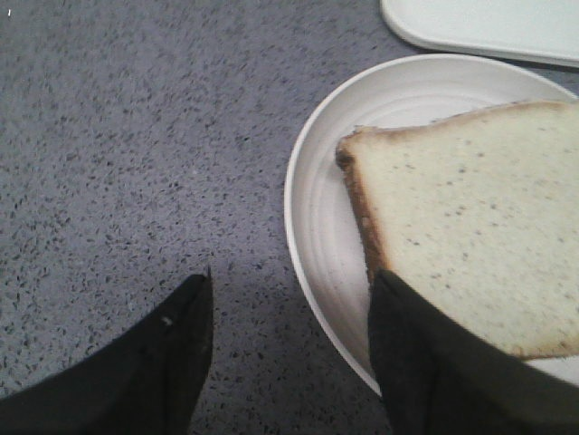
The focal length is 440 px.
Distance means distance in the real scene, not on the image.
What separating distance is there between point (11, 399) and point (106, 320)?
144mm

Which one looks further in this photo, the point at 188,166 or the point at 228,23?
the point at 228,23

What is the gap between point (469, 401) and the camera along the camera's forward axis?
0.070 meters

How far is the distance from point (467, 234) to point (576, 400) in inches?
4.94

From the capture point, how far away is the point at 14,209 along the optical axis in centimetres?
21.7

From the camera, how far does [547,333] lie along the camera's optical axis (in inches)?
6.80

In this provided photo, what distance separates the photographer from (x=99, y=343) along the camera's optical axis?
0.195 metres

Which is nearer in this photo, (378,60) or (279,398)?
(279,398)

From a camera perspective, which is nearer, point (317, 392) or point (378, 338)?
point (378, 338)

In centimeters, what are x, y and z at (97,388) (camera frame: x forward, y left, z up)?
(6.7, 2.9, -2.8)

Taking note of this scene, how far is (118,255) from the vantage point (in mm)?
213

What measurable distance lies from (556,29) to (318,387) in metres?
0.290

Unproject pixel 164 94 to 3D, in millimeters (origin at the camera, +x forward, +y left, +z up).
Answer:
(256, 73, 59)

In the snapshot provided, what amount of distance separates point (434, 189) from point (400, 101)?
84mm

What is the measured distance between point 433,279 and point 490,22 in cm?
21.7

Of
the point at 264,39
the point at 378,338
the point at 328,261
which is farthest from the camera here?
the point at 264,39

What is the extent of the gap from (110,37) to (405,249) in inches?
8.46

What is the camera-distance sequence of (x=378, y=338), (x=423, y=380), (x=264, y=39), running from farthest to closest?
(x=264, y=39)
(x=378, y=338)
(x=423, y=380)

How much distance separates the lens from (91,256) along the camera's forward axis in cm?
21.1

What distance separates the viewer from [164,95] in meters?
0.256

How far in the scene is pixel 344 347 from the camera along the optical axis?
0.580 feet

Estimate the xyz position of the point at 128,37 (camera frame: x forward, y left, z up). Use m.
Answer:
(0.273, 0.099, 0.097)

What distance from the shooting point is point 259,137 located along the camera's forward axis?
0.824 ft
